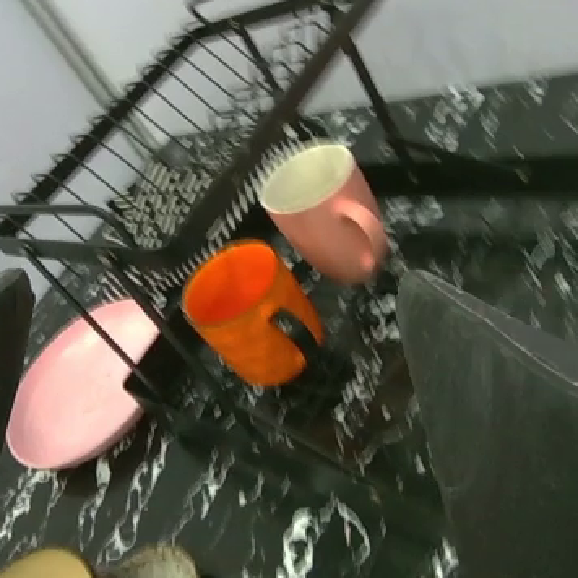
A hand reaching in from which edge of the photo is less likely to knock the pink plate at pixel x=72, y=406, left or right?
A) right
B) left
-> A)
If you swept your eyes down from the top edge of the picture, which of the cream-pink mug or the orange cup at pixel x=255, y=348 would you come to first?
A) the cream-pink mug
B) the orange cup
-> A)
